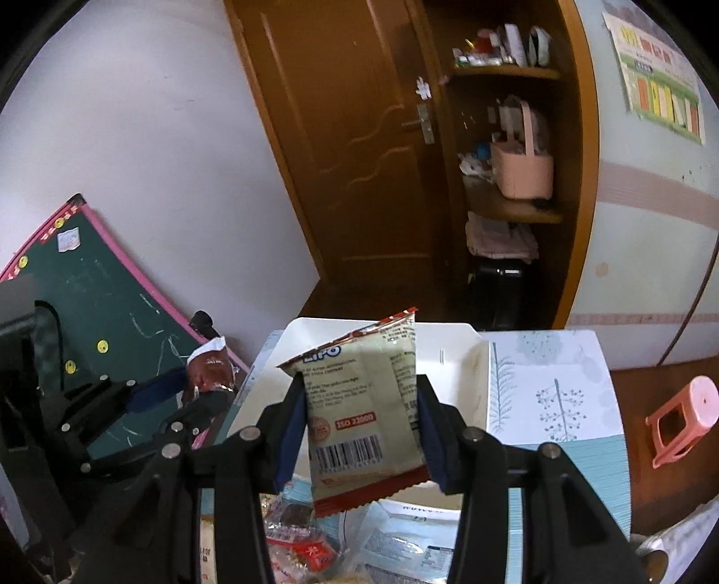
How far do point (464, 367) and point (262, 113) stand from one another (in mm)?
1465

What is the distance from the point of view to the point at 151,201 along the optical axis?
67.2 centimetres

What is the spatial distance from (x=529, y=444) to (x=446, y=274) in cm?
133.6

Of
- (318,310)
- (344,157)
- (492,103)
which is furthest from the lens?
(318,310)

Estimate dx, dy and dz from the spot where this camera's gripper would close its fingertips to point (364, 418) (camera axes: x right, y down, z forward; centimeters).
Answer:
(0.0, 0.6, -2.7)

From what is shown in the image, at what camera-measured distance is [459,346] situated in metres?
0.39

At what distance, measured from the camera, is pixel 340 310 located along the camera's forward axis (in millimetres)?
1652

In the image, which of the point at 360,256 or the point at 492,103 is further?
the point at 360,256

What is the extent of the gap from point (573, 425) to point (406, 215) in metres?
1.27

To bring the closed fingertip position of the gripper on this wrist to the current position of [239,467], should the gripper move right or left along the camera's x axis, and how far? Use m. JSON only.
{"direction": "left", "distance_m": 0.033}

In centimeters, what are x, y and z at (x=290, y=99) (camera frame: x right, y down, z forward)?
(-34.3, -104.1, 103.9)

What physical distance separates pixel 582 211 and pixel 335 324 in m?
0.68

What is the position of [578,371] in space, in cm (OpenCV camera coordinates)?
(35.0, 9.9, 33.0)

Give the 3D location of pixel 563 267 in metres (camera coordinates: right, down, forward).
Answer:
(0.621, -0.127, 0.667)

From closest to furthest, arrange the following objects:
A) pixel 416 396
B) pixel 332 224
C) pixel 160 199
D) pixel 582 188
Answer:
pixel 416 396 < pixel 582 188 < pixel 160 199 < pixel 332 224

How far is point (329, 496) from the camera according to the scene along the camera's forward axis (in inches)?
3.58

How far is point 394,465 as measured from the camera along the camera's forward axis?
9.3cm

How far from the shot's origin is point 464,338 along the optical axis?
0.37m

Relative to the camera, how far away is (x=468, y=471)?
6.2cm

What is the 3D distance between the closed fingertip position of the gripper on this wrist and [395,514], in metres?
0.26

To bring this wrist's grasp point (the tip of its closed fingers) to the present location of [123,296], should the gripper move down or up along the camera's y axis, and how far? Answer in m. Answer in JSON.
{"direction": "up", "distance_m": 0.067}

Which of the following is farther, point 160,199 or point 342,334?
point 160,199

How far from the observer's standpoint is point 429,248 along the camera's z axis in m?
1.47

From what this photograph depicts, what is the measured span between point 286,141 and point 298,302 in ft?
3.00

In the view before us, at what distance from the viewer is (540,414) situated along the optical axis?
30.9 centimetres

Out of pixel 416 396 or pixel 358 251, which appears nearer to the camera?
pixel 416 396

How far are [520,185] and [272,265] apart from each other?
1.16 m
